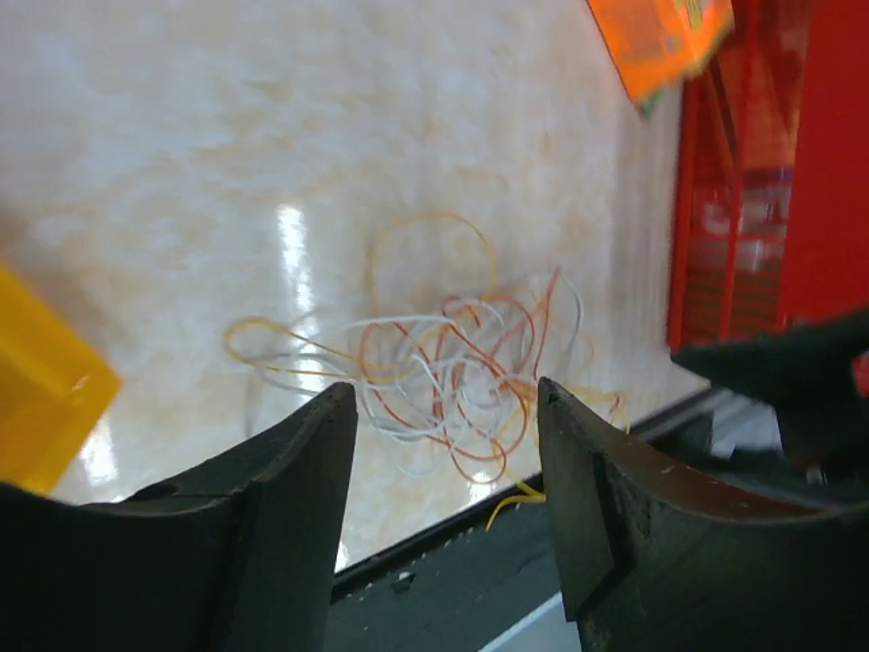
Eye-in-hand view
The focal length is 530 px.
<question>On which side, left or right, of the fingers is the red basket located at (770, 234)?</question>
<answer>right</answer>
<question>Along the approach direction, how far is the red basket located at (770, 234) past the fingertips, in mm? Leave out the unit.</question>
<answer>281</answer>
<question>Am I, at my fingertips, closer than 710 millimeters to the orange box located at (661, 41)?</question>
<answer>Yes.</answer>
